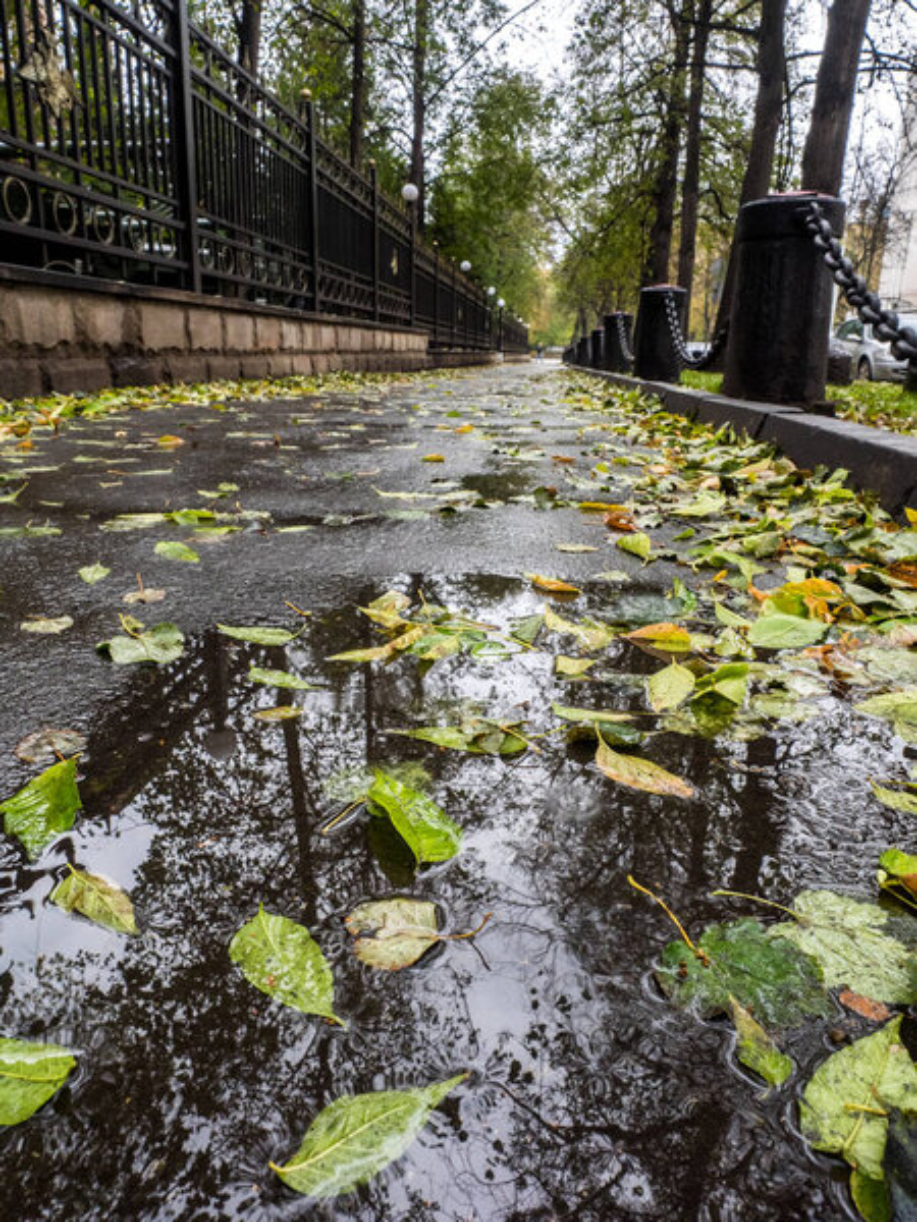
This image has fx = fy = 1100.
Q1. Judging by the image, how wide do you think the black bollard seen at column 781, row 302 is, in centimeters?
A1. Approximately 25.0 cm.

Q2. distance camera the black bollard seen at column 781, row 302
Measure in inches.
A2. Approximately 106.1 in.

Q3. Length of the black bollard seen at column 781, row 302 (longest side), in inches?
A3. Approximately 20.5 in.

